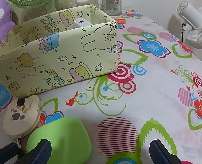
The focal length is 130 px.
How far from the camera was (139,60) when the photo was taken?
265 mm

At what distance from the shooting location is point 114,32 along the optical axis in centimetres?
17.9

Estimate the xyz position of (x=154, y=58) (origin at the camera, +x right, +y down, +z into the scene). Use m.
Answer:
(0.116, -0.054, 0.267)

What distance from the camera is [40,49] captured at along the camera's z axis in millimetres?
158

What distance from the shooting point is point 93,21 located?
0.877 ft

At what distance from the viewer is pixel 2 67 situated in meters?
0.15

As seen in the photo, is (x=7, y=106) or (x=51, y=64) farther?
(x=7, y=106)

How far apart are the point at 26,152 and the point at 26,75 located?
0.379 ft

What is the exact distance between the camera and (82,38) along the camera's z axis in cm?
16.9

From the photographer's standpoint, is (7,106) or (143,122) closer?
(143,122)

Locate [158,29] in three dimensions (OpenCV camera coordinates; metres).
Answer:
(0.186, -0.180, 0.384)

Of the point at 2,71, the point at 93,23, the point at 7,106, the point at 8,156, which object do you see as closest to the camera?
the point at 8,156

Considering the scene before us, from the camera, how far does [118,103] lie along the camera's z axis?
19.4 cm

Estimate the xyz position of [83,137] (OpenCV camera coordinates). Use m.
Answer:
(-0.023, 0.069, 0.154)

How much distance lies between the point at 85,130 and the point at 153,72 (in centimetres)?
16.5

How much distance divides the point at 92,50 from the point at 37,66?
0.08m

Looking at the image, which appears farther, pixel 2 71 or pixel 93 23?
pixel 93 23

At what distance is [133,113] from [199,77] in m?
0.18

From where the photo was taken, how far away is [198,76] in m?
0.23

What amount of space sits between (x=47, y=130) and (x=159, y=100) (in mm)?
174

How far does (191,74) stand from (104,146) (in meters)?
0.23

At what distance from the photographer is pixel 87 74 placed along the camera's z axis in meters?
0.22

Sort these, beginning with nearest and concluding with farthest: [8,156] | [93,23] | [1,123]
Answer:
[8,156] < [1,123] < [93,23]
